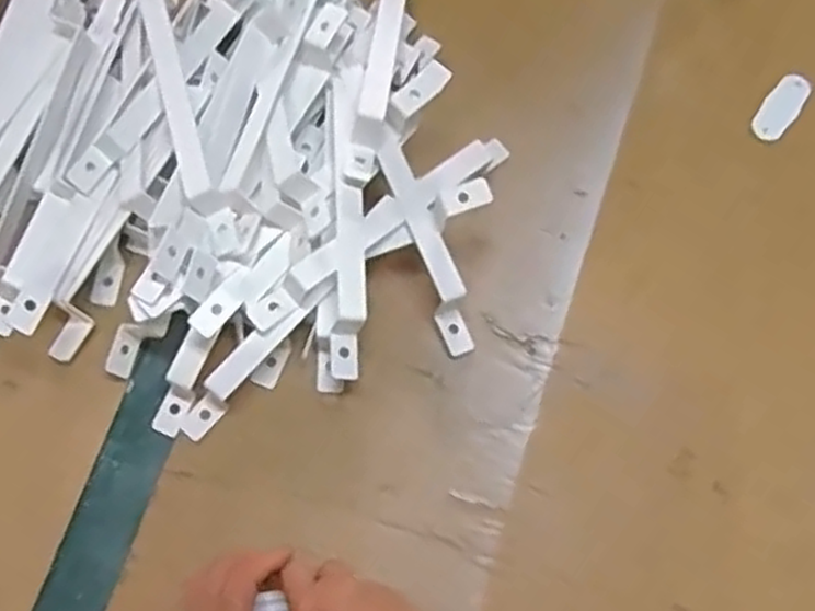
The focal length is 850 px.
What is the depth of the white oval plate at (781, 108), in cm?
73.3
